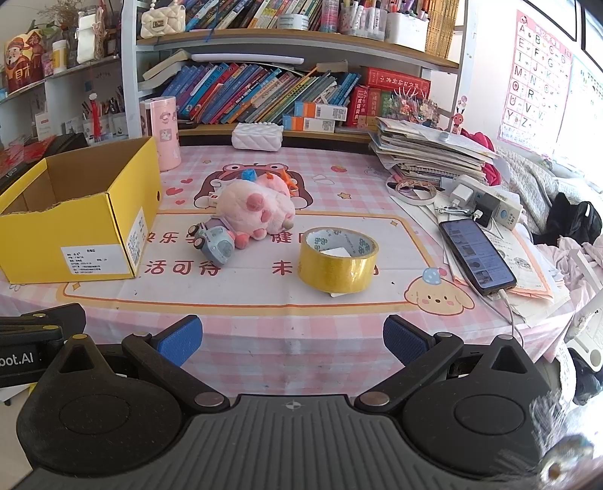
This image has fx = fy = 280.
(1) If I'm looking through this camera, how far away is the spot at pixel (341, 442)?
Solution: 0.041 m
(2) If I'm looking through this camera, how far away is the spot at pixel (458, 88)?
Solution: 0.603 m
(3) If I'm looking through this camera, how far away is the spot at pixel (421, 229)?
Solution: 0.445 m
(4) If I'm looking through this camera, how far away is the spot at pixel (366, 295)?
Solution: 0.318 m
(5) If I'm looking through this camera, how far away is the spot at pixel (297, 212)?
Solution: 0.455 m
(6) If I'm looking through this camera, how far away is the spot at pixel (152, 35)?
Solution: 0.519 m
